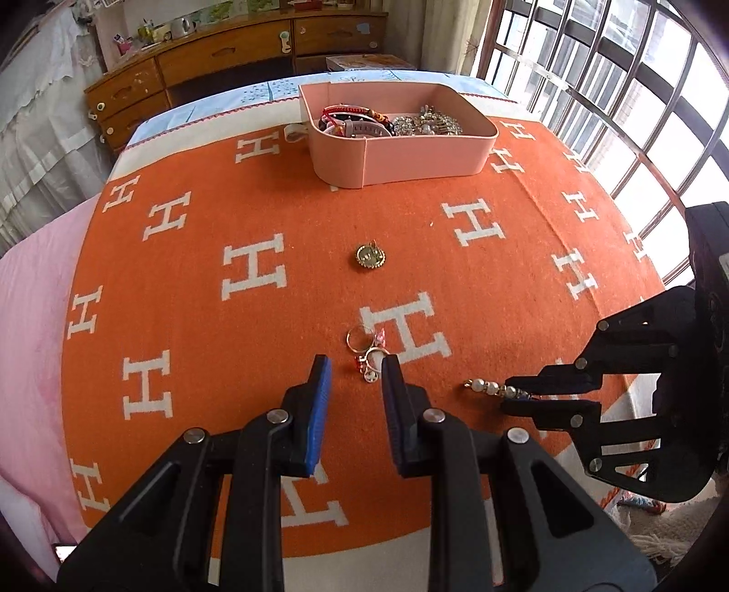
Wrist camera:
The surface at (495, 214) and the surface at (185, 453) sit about 29.1cm from each other.
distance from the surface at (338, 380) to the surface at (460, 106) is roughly 34.7cm
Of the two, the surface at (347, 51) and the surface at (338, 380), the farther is the surface at (347, 51).
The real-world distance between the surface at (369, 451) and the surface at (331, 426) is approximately 2.9cm.
